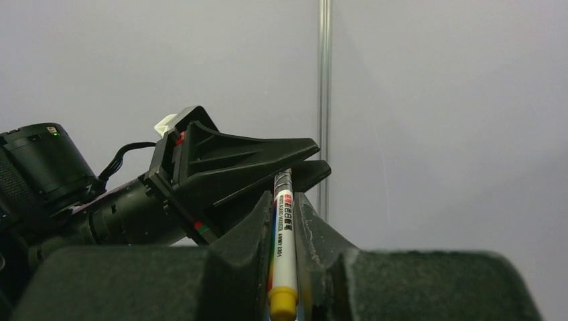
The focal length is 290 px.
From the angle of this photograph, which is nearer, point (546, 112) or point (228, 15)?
point (546, 112)

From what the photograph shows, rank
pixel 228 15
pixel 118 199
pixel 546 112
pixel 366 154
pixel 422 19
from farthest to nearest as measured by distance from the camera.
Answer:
pixel 366 154
pixel 228 15
pixel 422 19
pixel 546 112
pixel 118 199

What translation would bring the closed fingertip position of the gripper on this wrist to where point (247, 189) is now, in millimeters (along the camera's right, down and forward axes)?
(-23, -3, 23)

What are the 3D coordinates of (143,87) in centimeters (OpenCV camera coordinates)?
(-34.3, -18.3, 68.6)

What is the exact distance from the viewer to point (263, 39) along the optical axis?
2.559 feet

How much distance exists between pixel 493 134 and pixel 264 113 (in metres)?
0.536

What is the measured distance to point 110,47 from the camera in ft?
2.252

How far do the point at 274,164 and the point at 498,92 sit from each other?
609 mm

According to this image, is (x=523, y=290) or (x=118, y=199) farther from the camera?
(x=118, y=199)

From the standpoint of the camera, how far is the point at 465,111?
24.56 inches

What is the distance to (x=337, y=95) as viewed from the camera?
0.882 metres

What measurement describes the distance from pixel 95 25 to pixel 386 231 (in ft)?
2.974

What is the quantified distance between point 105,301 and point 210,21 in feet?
2.567

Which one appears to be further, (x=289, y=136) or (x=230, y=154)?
(x=289, y=136)

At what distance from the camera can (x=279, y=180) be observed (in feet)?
0.537

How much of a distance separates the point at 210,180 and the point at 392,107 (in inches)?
26.90

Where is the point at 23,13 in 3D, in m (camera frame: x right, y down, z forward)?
(-0.637, -0.365, 0.696)

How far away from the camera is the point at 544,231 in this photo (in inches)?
21.45

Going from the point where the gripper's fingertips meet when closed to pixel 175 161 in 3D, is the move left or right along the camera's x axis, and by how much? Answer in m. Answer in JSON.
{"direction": "left", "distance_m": 0.077}

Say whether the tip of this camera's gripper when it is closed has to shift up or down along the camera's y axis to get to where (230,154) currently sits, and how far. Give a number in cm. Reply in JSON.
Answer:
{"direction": "up", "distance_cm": 2.5}

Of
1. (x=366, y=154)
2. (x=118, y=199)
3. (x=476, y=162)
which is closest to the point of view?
(x=118, y=199)

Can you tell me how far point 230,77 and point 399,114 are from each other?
443 millimetres

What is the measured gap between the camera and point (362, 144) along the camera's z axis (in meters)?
0.834

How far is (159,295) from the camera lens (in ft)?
0.102

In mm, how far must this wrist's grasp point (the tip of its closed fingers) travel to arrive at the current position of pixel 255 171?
31

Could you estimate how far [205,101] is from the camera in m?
0.712

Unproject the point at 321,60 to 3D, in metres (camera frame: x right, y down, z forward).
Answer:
(0.107, -0.317, 0.884)
